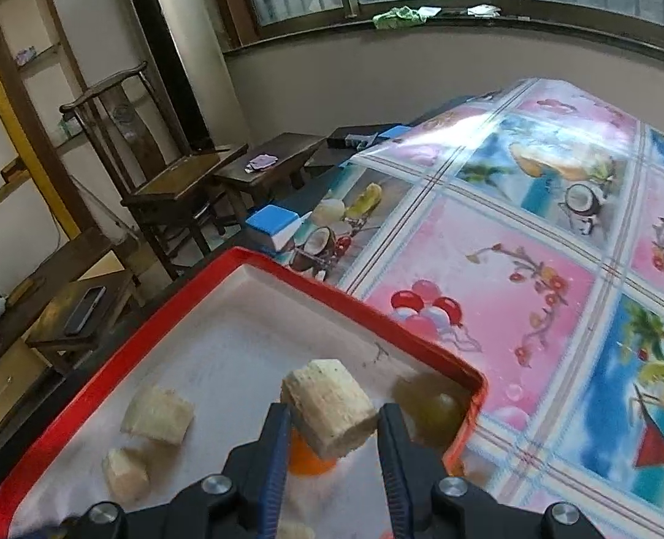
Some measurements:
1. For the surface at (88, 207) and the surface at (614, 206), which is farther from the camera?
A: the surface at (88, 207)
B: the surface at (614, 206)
A
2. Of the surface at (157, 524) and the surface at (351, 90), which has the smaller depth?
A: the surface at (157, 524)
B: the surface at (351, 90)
A
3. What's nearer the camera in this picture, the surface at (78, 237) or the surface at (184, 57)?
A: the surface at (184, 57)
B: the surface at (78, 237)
A
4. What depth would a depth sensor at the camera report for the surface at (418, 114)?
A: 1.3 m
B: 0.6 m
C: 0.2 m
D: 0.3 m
A
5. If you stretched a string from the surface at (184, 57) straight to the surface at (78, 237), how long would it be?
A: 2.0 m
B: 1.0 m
B
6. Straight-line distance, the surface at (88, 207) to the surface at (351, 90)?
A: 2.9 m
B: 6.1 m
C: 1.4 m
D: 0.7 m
C
